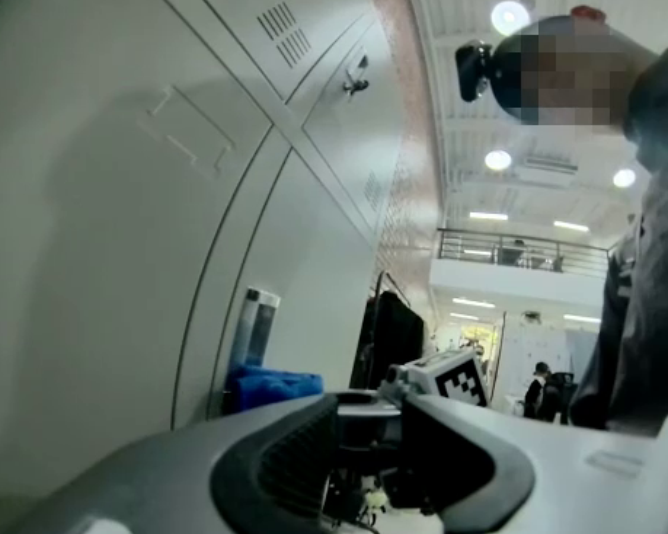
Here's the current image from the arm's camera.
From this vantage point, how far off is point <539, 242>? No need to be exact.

Approx. 12 ft.

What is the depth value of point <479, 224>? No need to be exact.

Approx. 15 ft.

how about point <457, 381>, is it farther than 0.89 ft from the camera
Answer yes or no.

No.

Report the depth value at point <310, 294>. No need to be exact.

Approx. 1 ft.

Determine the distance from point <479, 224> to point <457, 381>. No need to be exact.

Approx. 18 ft.

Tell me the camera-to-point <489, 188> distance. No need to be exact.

Approx. 13 ft.

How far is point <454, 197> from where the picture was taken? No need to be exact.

Approx. 15 ft.

